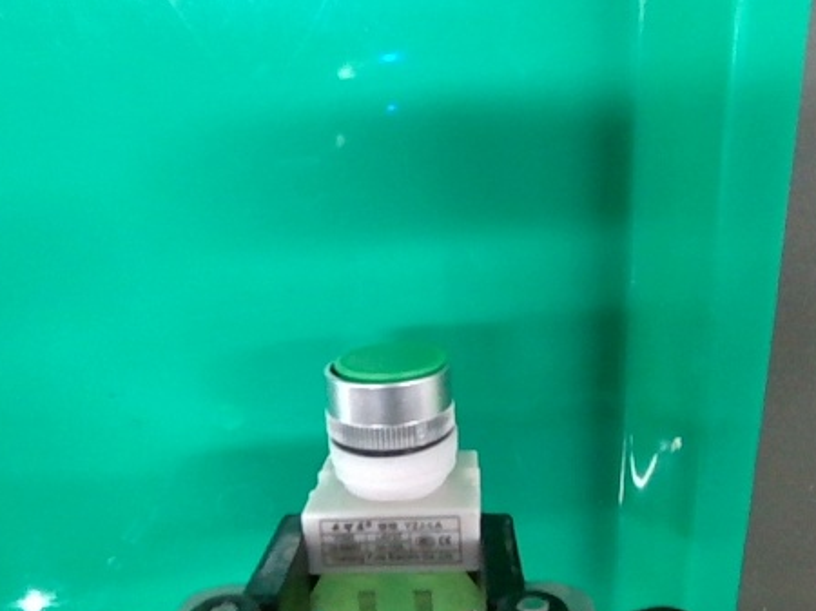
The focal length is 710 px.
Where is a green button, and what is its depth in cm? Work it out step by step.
Pixel: (394, 361)
Endpoints: (334, 362), (445, 362)
Apparent size = 445 - 334 = 111 px
Physical size ~ 2.4 cm
Distance = focal length * physical size / apparent size = 710 * 2.4 / 111 = 15.4 cm
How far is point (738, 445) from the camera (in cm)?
16.5
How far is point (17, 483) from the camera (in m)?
0.195
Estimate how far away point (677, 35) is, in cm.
14.4
